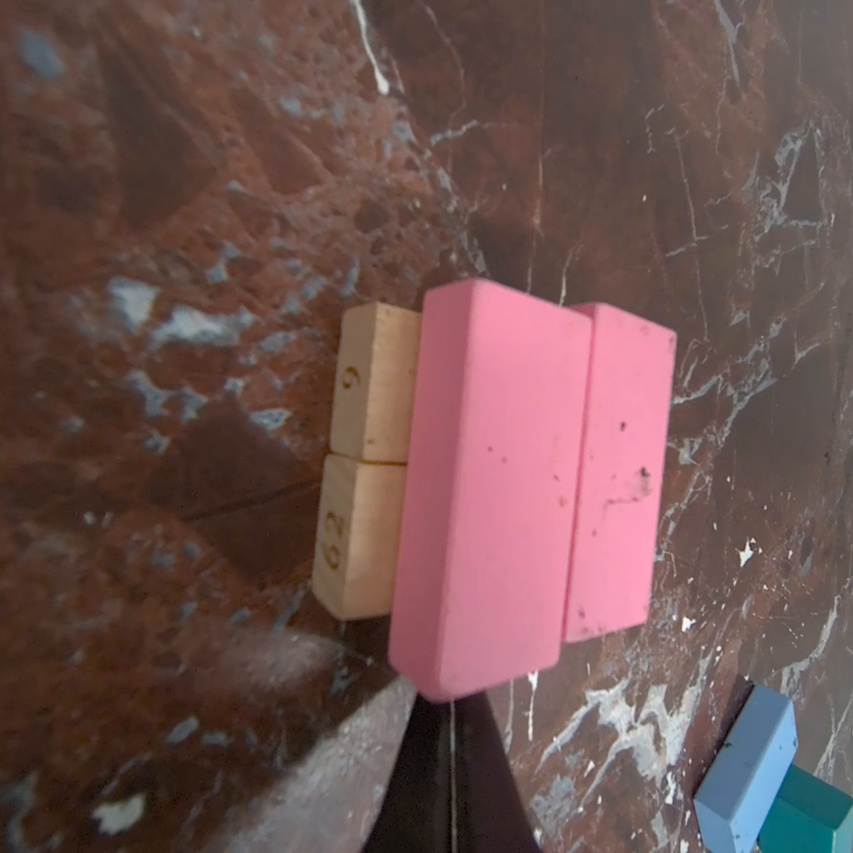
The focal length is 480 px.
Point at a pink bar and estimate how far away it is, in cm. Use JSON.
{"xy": [487, 525], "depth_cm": 7.6}
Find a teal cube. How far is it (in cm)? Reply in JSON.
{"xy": [809, 822], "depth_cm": 21.6}
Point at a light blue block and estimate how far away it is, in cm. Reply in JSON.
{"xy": [743, 780], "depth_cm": 18.7}
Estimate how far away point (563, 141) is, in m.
0.122
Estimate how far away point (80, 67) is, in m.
0.065
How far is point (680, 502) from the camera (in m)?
0.169
